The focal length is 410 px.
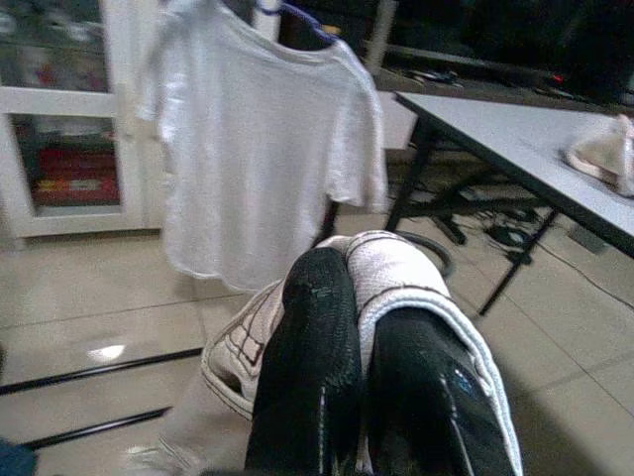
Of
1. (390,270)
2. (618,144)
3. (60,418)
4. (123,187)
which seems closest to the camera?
(390,270)

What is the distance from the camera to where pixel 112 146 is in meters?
1.132

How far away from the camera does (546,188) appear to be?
1.681 feet

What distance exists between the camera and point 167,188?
0.742m

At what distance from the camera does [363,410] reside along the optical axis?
65 mm

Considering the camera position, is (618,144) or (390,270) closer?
(390,270)

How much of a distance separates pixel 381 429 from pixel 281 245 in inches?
28.34

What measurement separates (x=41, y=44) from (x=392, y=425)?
3.840 feet

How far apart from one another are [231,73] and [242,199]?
22.6 centimetres

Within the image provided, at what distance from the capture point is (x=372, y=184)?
2.134 feet

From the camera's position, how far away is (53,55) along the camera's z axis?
93.6 centimetres

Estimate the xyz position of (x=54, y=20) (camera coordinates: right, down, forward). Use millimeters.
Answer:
(-595, -485, 902)

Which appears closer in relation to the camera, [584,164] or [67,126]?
[584,164]

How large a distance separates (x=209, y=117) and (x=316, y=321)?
65.6 centimetres

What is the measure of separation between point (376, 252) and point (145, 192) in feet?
3.942

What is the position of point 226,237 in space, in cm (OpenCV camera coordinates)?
(-18.9, 0.1, 81.2)

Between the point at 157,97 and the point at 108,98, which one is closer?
the point at 157,97

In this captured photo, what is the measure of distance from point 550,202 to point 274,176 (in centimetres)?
41.9

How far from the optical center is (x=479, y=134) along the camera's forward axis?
0.627 meters

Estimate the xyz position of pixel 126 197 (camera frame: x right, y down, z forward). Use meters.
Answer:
(-0.557, -0.112, 1.157)

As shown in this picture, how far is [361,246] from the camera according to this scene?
94mm

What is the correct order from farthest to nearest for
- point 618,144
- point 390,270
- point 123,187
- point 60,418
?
point 123,187 → point 60,418 → point 618,144 → point 390,270

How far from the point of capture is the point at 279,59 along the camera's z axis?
57.0 centimetres
